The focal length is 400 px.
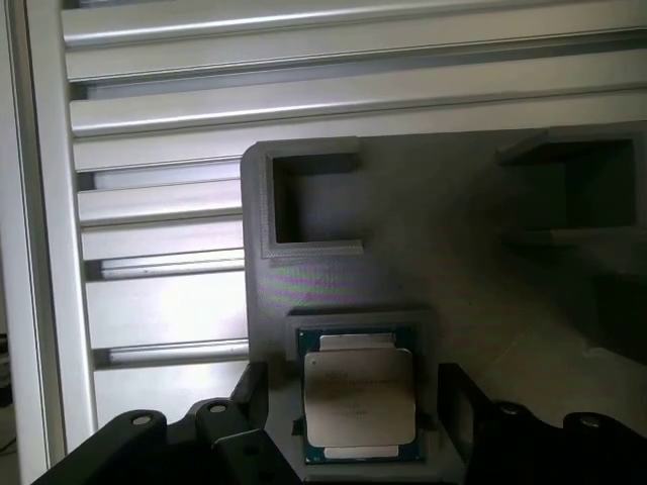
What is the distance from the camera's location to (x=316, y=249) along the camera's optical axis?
0.411ft

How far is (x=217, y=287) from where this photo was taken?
6.70 inches

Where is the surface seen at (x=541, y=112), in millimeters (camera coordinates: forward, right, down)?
(165, 91, -56)

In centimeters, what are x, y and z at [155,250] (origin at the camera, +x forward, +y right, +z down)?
(17.2, -7.3, 0.1)

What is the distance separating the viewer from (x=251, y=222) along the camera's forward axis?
0.163 metres

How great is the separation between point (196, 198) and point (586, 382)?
7.06 inches

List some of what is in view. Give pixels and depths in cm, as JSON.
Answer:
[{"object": "cpu", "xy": [361, 402], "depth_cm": 14.7}, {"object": "ribbed aluminium table", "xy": [162, 302], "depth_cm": 17.2}, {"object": "matte grey plastic fixture", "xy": [334, 274], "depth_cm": 16.1}]

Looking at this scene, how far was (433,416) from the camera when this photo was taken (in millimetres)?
156

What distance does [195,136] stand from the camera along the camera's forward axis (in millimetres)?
170

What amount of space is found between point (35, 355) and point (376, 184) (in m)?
0.164

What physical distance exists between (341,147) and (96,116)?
117mm

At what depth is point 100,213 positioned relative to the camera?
172mm

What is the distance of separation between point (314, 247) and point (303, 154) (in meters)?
0.030

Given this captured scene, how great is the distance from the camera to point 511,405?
0.104 meters

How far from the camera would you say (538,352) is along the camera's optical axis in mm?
161
